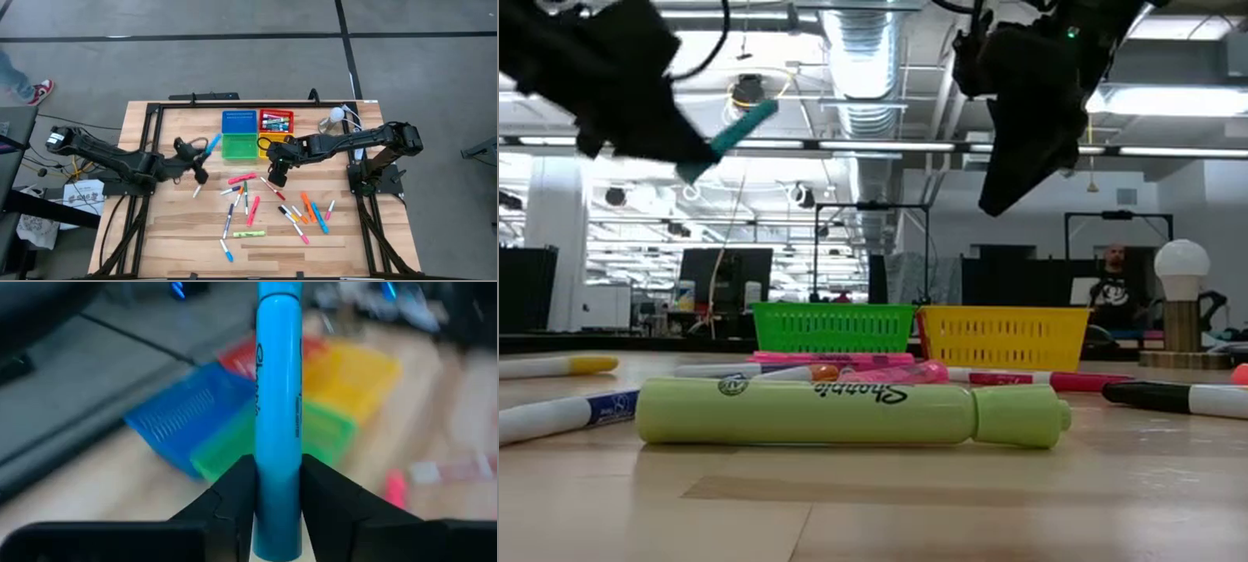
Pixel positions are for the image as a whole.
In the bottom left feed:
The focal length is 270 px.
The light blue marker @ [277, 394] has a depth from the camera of 9.2 centimetres.
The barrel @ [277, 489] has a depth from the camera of 9.1 centimetres.
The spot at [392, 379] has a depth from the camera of 35.9 centimetres.
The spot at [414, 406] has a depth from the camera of 40.0 centimetres.
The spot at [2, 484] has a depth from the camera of 31.5 centimetres.
